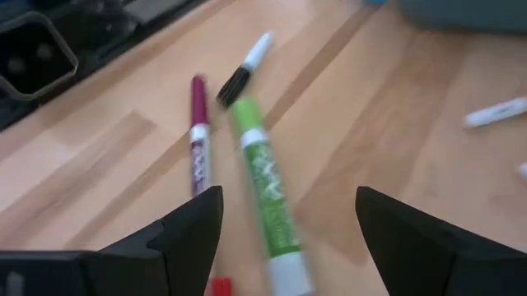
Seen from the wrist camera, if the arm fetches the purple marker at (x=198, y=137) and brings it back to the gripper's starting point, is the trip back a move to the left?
No.
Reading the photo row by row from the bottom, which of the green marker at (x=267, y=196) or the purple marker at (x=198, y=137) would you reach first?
The green marker.
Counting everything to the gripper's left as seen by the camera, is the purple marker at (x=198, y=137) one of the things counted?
Yes.
